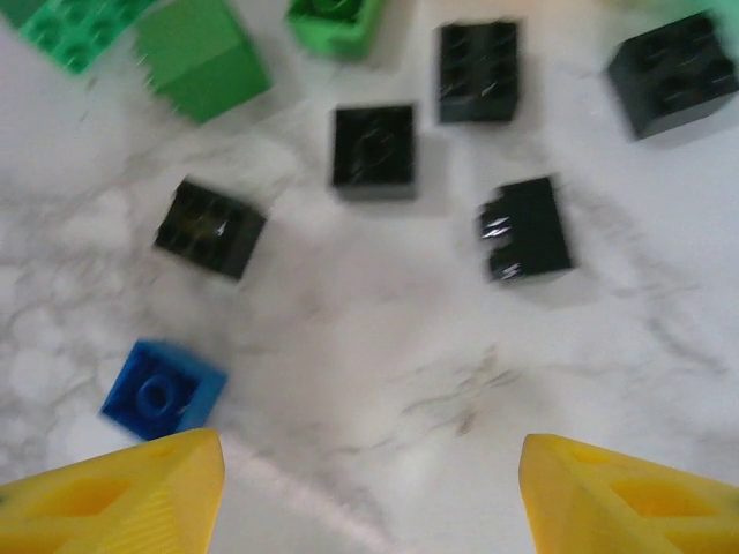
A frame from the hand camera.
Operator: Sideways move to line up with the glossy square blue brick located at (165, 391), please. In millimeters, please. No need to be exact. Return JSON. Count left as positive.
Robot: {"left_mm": 80}
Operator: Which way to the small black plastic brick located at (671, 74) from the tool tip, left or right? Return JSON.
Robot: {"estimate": "right"}
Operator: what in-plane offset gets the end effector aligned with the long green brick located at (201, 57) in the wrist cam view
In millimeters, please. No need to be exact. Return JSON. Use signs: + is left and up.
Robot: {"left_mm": 65, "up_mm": 78}
